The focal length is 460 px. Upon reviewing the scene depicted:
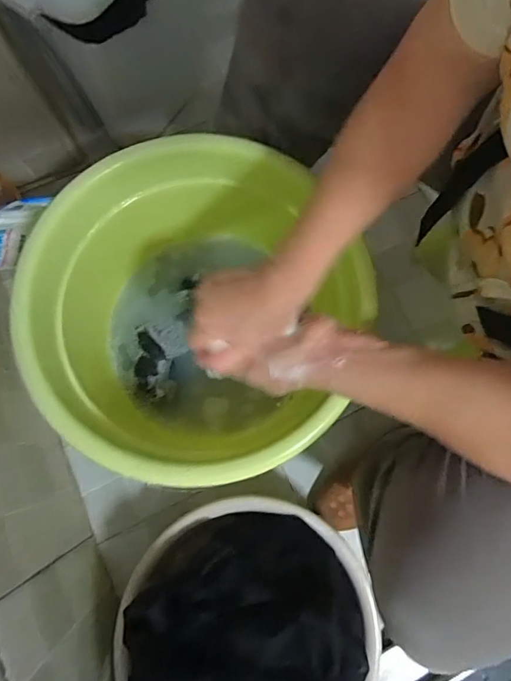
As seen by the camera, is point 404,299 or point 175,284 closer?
point 175,284

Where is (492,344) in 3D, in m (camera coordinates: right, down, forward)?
(0.215, 0.002, 0.410)

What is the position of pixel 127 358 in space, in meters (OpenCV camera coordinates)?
(-0.176, 0.022, 0.652)

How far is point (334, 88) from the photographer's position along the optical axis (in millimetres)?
410

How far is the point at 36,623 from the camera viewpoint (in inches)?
19.91

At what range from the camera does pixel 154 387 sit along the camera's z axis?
2.086ft

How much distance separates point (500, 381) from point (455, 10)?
0.801 ft

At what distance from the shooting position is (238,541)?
0.596 metres

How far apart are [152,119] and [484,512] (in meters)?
0.708

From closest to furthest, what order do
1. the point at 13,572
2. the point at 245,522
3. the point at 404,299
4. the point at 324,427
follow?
the point at 324,427 → the point at 13,572 → the point at 245,522 → the point at 404,299

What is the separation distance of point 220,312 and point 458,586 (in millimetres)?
265

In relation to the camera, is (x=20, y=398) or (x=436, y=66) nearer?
(x=436, y=66)

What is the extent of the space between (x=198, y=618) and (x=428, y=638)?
28.5 cm

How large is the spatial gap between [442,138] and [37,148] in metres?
0.639

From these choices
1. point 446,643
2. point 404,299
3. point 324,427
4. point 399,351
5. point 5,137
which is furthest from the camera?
point 404,299

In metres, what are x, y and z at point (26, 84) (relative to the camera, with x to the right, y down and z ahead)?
(-0.316, -0.356, 0.624)

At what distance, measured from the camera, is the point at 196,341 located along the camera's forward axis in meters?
0.409

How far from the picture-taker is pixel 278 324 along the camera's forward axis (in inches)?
15.73

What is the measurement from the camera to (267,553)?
584mm

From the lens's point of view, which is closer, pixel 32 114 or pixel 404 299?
pixel 32 114

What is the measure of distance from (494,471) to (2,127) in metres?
0.756

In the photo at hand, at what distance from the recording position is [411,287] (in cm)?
80.2

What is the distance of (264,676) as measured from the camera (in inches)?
19.72
